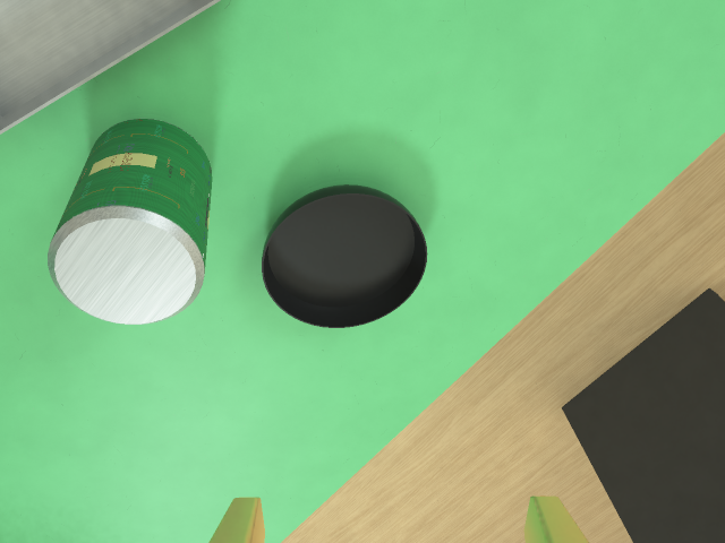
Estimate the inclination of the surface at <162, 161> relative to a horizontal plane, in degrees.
90
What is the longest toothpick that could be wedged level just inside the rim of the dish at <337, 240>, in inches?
5
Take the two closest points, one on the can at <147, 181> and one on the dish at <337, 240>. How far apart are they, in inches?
2
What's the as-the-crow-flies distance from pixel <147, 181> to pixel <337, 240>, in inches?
6
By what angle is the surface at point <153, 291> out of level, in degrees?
0
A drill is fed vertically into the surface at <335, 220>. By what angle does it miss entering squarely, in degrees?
0
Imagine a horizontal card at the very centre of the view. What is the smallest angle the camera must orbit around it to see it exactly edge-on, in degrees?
52
